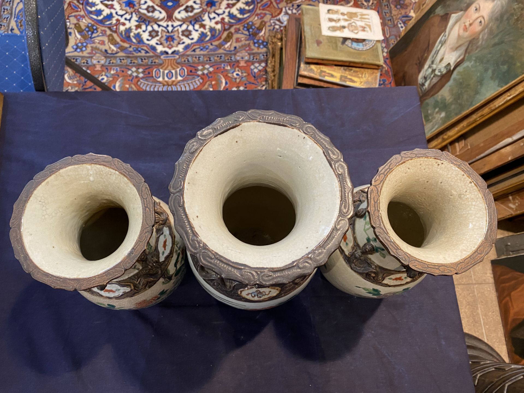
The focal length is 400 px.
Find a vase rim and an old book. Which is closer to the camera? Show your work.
Vase rim: pixel (243, 268), depth: about 49.1 cm
Old book: pixel (336, 45), depth: about 113.6 cm
Compare the depths: 49.1 < 113.6
Closer: vase rim
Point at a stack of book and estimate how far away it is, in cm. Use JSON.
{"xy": [326, 56], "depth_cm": 112.1}
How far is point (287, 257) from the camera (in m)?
0.503
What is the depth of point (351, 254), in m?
0.639
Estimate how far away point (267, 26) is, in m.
1.477
